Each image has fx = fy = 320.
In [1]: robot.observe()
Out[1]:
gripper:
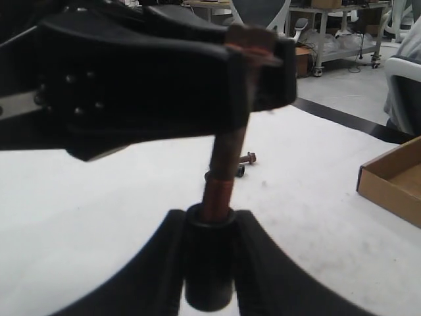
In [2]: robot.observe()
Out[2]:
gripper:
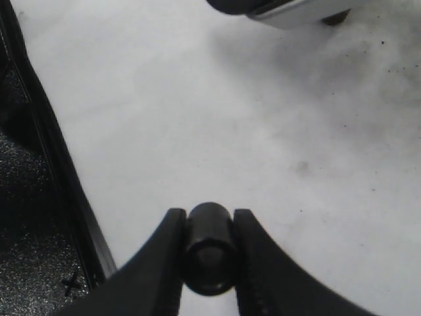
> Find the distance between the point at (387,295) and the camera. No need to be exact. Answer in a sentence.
The camera is separated from the point at (387,295) by 153 millimeters.
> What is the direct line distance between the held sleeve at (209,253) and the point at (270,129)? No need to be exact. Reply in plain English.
Straight-line distance, the held sleeve at (209,253) to the point at (270,129): 118 millimeters.
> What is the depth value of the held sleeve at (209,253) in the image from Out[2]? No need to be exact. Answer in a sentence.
The picture puts the held sleeve at (209,253) in the image from Out[2] at a depth of 92 millimeters.
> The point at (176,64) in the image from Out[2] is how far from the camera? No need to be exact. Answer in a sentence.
The depth of the point at (176,64) in the image from Out[2] is 233 millimeters.
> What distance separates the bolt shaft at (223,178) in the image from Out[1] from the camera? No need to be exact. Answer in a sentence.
By my estimate, the bolt shaft at (223,178) in the image from Out[1] is 101 millimeters from the camera.
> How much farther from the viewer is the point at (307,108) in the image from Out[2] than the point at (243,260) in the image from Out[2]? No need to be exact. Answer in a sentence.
Along the optical axis, the point at (307,108) in the image from Out[2] is offset behind the point at (243,260) in the image from Out[2] by 102 millimeters.
